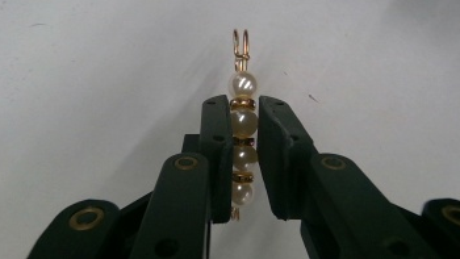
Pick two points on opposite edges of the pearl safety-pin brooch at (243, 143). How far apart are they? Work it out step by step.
True size ≈ 6.2 cm
Endpoints: (242, 51), (245, 204)
Apparent size = √((245 − 242)² + (204 − 51)²) = 153 px
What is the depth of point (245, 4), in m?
0.15
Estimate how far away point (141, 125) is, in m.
0.13
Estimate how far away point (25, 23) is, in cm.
13.3
